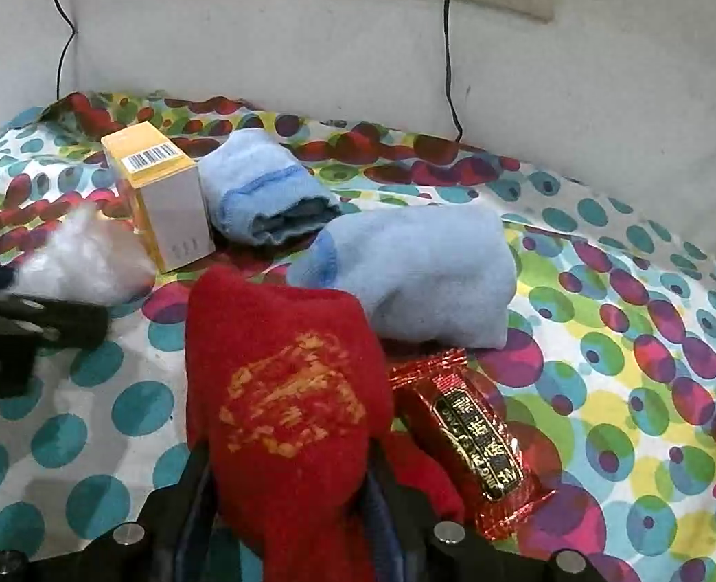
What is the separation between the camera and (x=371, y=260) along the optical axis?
0.479 feet

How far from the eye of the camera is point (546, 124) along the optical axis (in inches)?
10.04

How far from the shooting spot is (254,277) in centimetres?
18.3

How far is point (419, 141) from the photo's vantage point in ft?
0.94

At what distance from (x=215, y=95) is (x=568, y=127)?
0.28 metres

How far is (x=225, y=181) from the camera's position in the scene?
0.595 feet

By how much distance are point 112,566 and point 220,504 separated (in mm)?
35

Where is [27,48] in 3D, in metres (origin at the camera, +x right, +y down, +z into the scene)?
(-0.356, -0.304, 0.317)

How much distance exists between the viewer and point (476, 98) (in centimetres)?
26.4

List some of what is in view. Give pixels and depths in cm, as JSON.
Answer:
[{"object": "red snack bar wrapper", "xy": [471, 436], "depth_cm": 11.5}]

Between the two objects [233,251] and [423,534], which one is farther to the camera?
[233,251]

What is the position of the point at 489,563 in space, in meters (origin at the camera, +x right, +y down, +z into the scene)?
(0.026, 0.047, 0.062)

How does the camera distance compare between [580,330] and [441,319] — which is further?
[580,330]

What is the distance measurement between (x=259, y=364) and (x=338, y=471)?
29mm

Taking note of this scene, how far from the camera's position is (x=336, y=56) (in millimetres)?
275

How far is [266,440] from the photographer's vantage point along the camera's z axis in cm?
8.1

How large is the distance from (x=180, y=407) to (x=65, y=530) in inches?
2.42

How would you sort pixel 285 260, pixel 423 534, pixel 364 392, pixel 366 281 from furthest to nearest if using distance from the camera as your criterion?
pixel 285 260 > pixel 366 281 > pixel 364 392 > pixel 423 534
